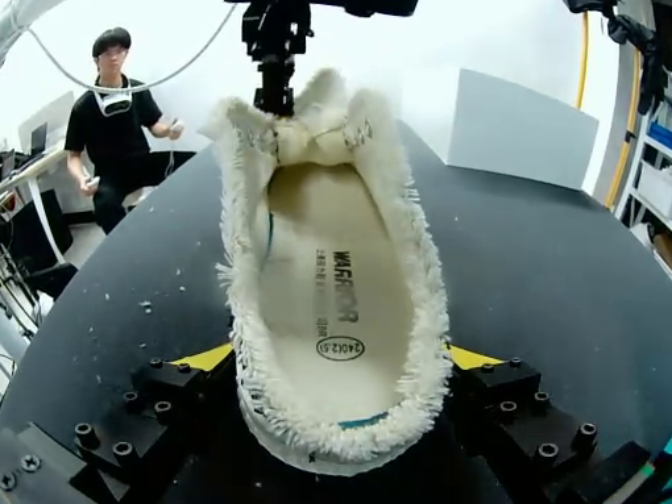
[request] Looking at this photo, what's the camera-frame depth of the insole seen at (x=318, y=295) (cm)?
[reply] Roughly 12.1 cm.
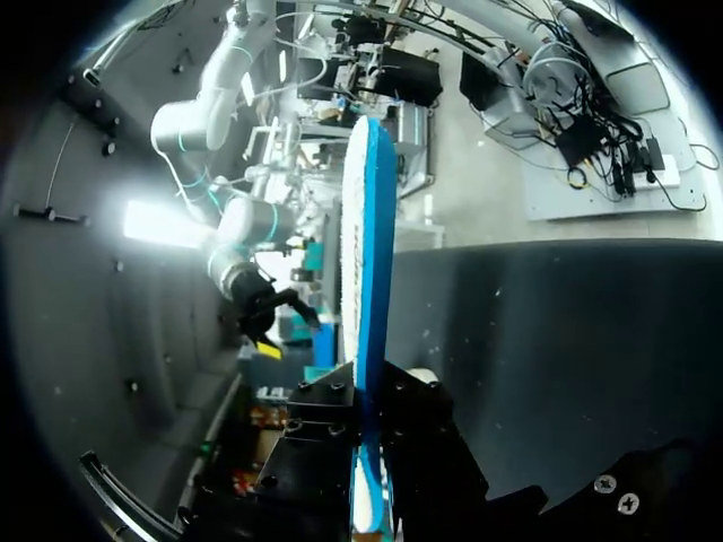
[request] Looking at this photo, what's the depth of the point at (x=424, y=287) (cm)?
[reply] Roughly 32.3 cm.
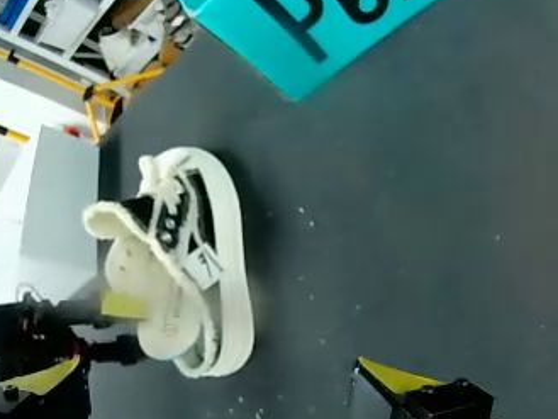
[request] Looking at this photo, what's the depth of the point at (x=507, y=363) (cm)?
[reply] Roughly 19.4 cm.
